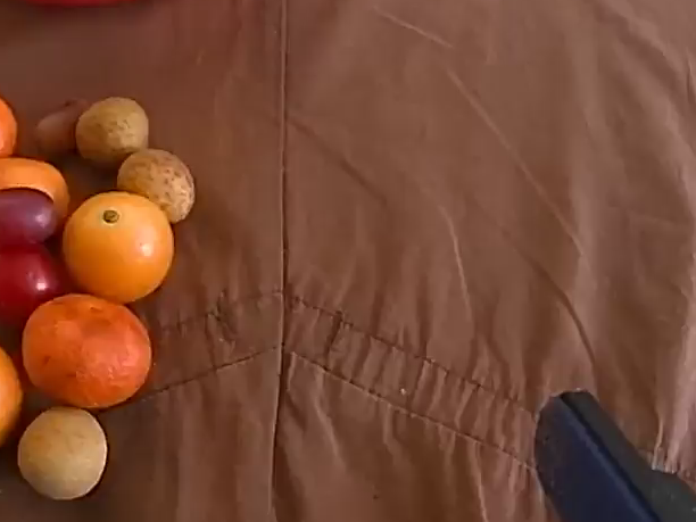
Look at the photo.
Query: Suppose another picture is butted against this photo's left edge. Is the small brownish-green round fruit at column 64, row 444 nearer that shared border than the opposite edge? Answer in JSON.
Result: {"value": "yes"}
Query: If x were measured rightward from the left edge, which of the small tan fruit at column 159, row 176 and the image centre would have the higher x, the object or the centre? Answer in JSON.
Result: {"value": "the centre"}
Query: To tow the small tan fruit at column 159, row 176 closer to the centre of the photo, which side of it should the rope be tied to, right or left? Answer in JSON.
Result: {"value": "right"}
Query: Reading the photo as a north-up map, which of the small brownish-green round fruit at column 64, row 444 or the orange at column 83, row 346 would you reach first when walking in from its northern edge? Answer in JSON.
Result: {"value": "the orange"}
